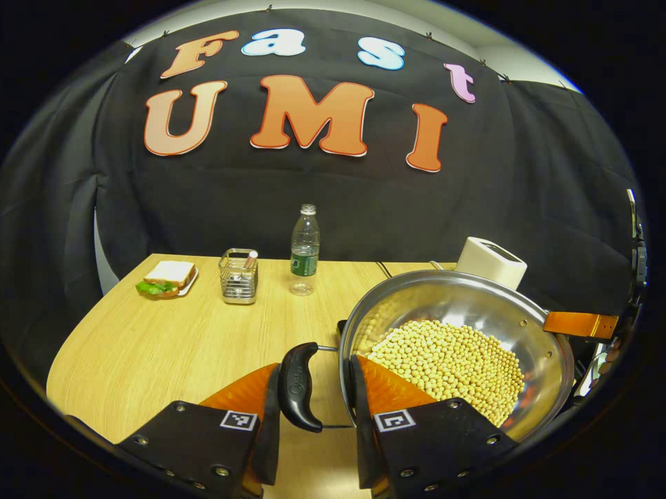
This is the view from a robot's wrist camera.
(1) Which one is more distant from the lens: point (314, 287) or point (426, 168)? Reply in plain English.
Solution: Looking at point (314, 287) and point (426, 168), the one further back is point (426, 168).
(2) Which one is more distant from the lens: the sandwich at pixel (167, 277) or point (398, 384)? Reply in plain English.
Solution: Looking at the sandwich at pixel (167, 277) and point (398, 384), the one further back is the sandwich at pixel (167, 277).
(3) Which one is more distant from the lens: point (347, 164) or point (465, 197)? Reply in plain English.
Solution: Looking at point (347, 164) and point (465, 197), the one further back is point (465, 197).
